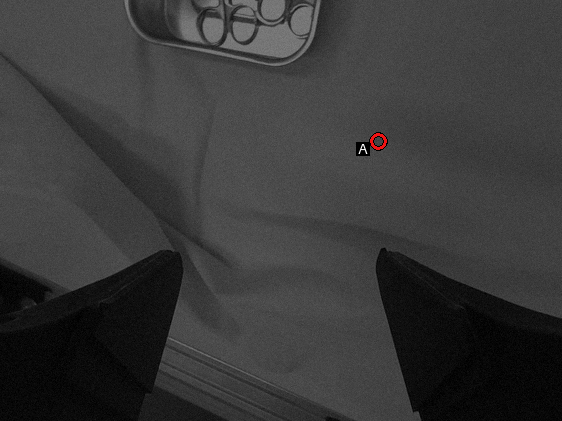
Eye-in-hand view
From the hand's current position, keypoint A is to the right.
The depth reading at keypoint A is 30 centimeters.
